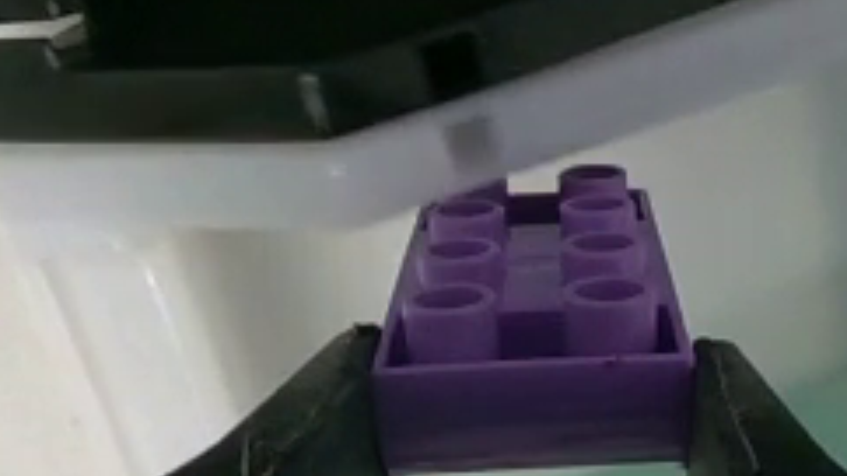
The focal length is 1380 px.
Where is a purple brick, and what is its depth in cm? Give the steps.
Position in the image: (537, 337)
Edges: (386, 325), (676, 311)
Apparent span = sqrt((676 - 386)^2 + (325 - 311)^2) = 290 px
Actual span: about 3.2 cm
Distance = focal length * actual span / apparent span = 1380 * 3.2 / 290 = 15.2 cm
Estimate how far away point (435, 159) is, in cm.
16.6
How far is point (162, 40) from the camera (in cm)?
17.6
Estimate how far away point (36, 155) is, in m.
0.181
